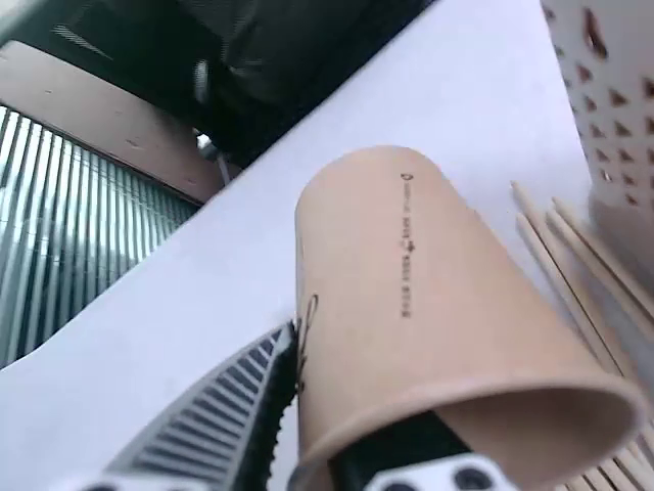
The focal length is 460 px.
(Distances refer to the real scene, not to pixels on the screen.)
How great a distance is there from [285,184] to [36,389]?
1.235 ft

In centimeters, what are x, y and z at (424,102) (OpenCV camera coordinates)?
(7.4, -11.0, 35.4)

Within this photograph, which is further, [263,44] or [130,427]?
[263,44]

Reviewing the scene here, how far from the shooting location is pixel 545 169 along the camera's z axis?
0.27 metres

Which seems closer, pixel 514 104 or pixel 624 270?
pixel 624 270

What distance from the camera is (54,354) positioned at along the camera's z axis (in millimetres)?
528

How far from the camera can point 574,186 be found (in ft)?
0.84

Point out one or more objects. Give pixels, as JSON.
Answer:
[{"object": "paper cup", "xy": [428, 307]}]

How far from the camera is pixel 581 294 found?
0.763 feet

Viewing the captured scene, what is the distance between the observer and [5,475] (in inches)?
18.86

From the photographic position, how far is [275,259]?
38.0 cm

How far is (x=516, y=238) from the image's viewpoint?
0.27m

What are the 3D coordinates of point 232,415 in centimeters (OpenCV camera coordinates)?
(-1.9, 3.4, 9.3)

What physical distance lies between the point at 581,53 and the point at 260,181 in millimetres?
322

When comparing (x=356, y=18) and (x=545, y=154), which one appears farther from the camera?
(x=356, y=18)

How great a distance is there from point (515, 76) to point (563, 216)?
116 mm

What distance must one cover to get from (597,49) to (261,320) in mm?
282

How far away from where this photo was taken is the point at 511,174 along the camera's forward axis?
284 mm
